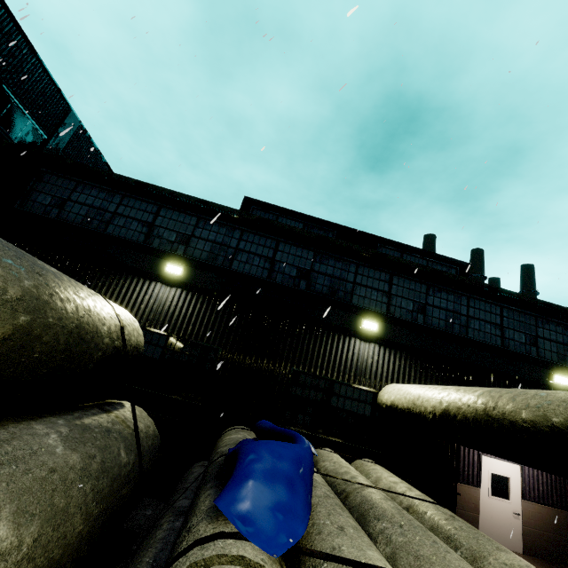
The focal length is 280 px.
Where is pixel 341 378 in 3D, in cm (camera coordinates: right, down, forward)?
(161, 265, 797)

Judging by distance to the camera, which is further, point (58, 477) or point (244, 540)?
point (58, 477)

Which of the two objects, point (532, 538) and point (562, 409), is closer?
point (562, 409)

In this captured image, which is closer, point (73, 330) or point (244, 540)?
point (244, 540)

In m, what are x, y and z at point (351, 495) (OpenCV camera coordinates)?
(1.07, 3.32, 4.46)

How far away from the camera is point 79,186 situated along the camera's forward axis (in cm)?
888

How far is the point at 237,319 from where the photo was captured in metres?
8.09

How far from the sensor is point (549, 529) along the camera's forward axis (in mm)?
9305

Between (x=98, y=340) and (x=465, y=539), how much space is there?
5640 millimetres

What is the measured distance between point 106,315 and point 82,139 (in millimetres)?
20332

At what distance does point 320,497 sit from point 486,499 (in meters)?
9.61

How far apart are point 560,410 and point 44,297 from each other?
6.11m

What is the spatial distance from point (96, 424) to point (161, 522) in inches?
65.8

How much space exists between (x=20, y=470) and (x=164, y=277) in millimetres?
6196

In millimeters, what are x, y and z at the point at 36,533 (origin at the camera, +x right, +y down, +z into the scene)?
(-1951, 1972, 2242)

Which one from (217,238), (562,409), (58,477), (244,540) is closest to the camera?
(244,540)

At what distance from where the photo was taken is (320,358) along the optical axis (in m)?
8.06

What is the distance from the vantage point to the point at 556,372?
29.2 ft

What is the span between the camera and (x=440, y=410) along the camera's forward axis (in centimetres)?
538

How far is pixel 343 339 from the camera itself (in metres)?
8.32

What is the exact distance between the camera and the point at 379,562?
93.7 inches

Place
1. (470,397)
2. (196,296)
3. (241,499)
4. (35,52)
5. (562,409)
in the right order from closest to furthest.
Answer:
(241,499), (562,409), (470,397), (196,296), (35,52)

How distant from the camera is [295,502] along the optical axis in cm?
268
